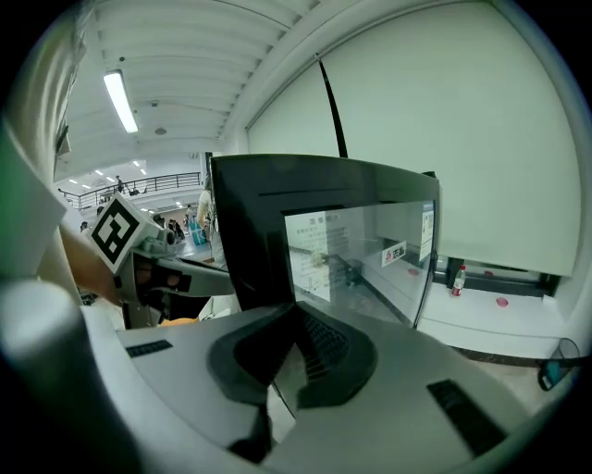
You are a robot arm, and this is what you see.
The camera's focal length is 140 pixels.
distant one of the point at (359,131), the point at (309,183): point at (359,131)
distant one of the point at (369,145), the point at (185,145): point at (185,145)
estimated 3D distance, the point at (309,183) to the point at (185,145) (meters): 3.690
